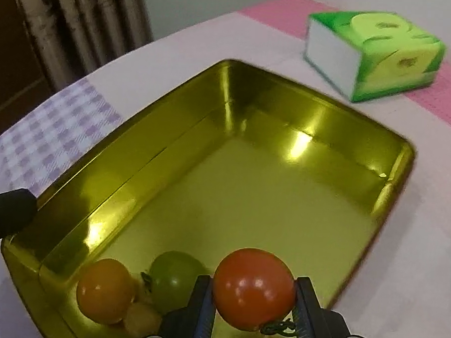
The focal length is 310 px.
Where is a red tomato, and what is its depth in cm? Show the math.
Location: (254, 285)
Edge pixels: (235, 251), (268, 322)
Apparent size = √((268 - 235)² + (322 - 251)²) = 78 px
Physical size ≈ 2.8 cm
Depth = focal length · physical size / apparent size = 310 · 2.8 / 78 = 11.1 cm
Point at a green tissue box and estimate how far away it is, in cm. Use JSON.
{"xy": [369, 54], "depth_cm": 23.8}
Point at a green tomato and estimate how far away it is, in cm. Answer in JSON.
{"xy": [171, 278], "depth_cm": 15.6}
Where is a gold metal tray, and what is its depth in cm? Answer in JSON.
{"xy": [243, 158], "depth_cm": 24.0}
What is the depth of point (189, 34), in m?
0.372
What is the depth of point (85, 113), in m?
0.285
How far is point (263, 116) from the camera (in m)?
0.266
